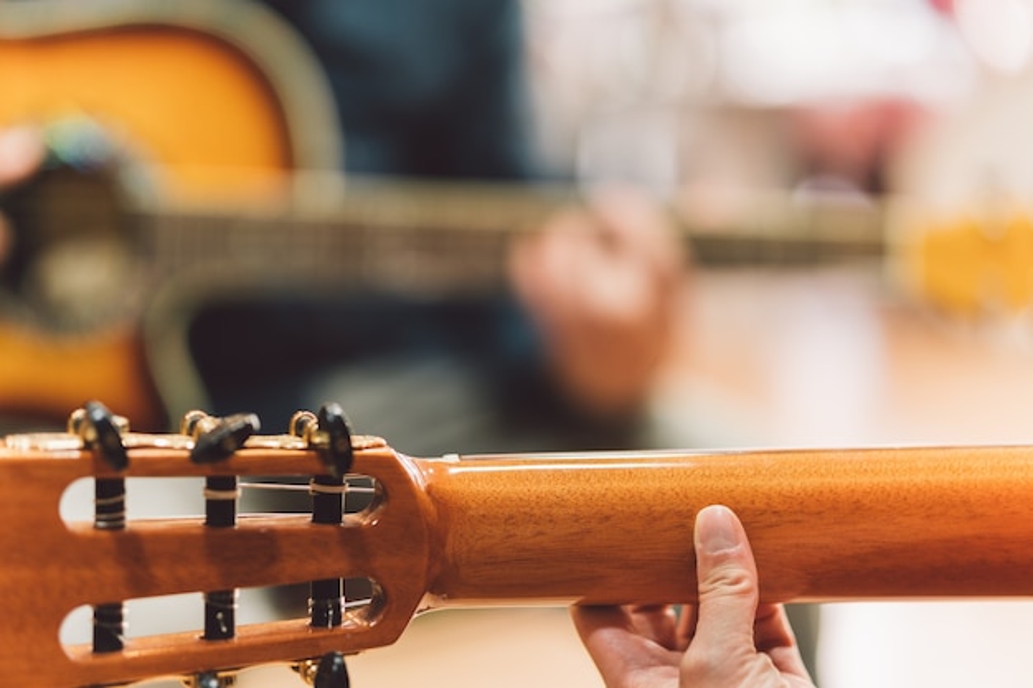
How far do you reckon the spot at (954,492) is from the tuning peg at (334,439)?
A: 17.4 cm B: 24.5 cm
B
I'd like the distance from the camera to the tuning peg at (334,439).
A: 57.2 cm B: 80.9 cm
A
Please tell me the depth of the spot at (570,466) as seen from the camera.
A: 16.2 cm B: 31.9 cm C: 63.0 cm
C
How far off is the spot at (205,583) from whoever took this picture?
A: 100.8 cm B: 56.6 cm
B
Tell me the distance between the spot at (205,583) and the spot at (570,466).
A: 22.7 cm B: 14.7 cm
B
